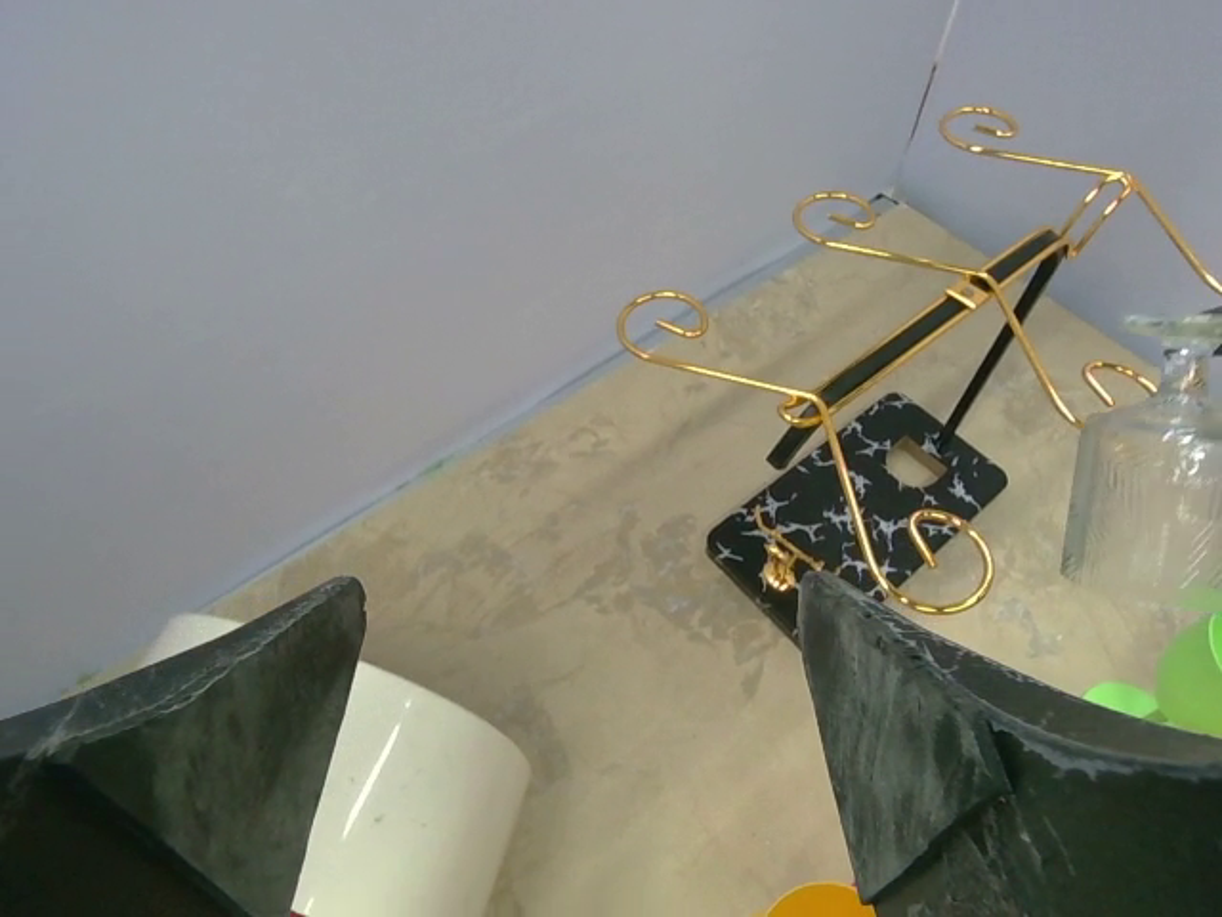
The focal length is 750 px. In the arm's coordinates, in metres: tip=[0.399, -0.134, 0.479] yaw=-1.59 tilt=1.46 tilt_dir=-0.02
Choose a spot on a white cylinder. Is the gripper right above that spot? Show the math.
White cylinder: pixel (426, 784)
Where the gripper would land: (619, 885)
Gap right in the picture ≈ -0.087 m
Gap up in the picture ≈ 0.017 m
Picture right, in the arm's axes = (cos(yaw), sin(yaw)) = (cos(-1.59), sin(-1.59)) = (-0.019, -1.000)
Picture up, in the arm's axes = (-sin(yaw), cos(yaw)) = (1.000, -0.019)
Move = gap right * picture right + gap up * picture up = -0.087 * (-0.019, -1.000) + 0.017 * (1.000, -0.019) = (0.019, 0.087) m
Target = tip + move = (0.399, -0.134) + (0.019, 0.087) = (0.418, -0.047) m
Length of the move = sqrt(0.019^2 + 0.087^2) = 0.089 m
Lined up (within 0.02 m)? 0.089 >= 0.02, so no
